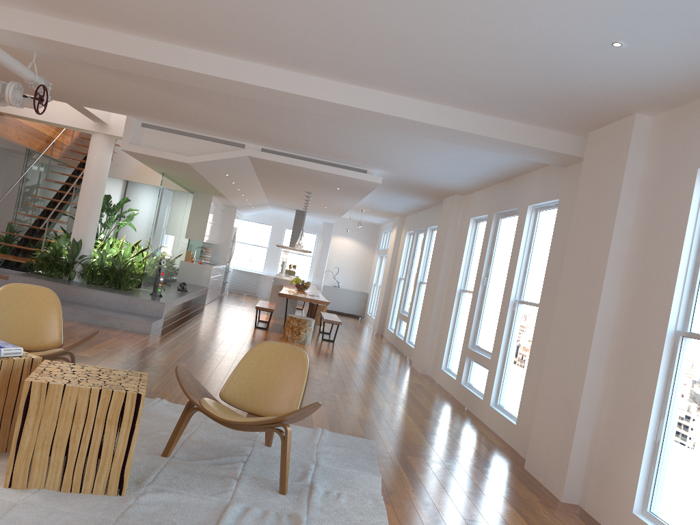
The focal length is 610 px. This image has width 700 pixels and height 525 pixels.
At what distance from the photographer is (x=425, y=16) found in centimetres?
341

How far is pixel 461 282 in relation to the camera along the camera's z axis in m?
8.39

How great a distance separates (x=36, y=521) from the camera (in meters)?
2.60

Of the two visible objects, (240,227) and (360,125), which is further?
(240,227)

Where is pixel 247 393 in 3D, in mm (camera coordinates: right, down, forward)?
(-675, 859, 3978)

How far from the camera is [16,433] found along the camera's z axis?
285 cm

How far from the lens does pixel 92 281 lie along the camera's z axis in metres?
8.89

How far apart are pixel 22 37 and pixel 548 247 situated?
195 inches

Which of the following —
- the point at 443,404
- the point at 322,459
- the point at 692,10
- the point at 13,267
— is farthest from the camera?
the point at 13,267

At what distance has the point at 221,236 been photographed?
15.2 m

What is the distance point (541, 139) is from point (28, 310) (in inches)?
169

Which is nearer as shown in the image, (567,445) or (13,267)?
(567,445)

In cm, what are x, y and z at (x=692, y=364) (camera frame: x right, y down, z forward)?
(198, 59, 351)

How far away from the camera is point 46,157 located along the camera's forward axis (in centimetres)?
1103

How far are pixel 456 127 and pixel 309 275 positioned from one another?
43.6 feet

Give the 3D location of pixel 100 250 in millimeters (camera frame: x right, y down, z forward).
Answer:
(-4050, -194, 9854)

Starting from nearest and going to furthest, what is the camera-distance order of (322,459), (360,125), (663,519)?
(663,519)
(322,459)
(360,125)

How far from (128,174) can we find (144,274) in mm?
4447

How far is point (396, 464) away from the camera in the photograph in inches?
173

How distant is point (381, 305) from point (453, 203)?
5.12 metres

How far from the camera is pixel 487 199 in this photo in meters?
7.78

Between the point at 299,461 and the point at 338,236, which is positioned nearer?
the point at 299,461

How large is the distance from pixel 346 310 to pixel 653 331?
44.2 feet
